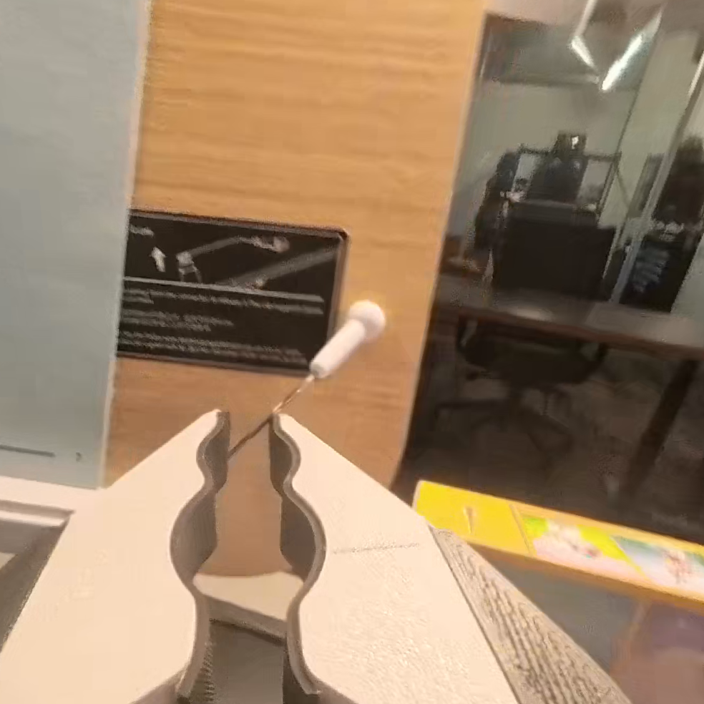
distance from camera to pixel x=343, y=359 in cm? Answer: approximately 15.3 cm
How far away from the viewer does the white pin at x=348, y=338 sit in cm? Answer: approximately 15.4 cm
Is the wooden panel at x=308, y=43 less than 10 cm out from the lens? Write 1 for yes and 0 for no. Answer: 0
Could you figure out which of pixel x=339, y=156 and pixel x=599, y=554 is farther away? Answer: pixel x=599, y=554
